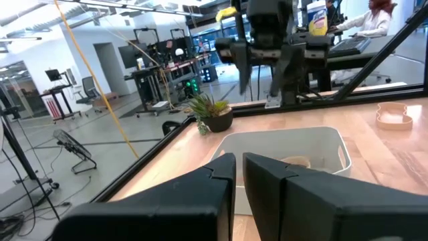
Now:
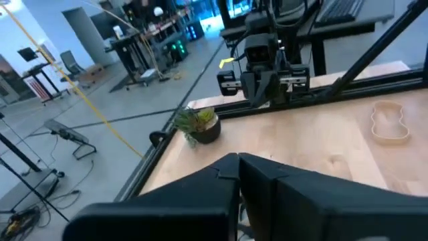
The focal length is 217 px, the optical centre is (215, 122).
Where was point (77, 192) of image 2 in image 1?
[68, 204]
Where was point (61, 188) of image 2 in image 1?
[52, 199]
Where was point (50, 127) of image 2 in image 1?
[58, 137]
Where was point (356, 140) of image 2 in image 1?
[362, 128]
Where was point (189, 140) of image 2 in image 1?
[201, 128]
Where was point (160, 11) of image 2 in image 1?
[181, 52]
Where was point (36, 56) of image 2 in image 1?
[60, 78]
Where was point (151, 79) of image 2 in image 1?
[162, 110]
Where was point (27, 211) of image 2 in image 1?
[11, 218]
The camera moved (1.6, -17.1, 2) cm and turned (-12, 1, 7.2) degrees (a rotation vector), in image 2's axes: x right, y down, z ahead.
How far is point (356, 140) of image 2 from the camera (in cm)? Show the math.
In image 1: (362, 128)
Lens distortion: small
Without the rotation = (362, 128) rotated by (12, -1, -7.2) degrees = (357, 64)
Disparity in y = 64 − 140 = -76 px
Pixels from centre = 64 − 122 = -58 px
Depth = (focal length × move down − pixels from centre × move ahead) / disparity = (217 × (-17.1) − (-58) × 2) / (-76) = (-3710.7 − (-116)) / (-76) = -3594.7 / (-76) = 47.3 cm
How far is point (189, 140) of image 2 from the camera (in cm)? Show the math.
In image 1: (201, 128)
Lens distortion: small
Without the rotation = (201, 128) rotated by (12, -1, -7.2) degrees = (195, 84)
Disparity in y = 84 − 140 = -56 px
Pixels from centre = 84 − 122 = -38 px
Depth = (focal length × move down − pixels from centre × move ahead) / disparity = (217 × (-17.1) − (-38) × 2) / (-56) = (-3710.7 − (-76)) / (-56) = -3634.7 / (-56) = 64.9 cm
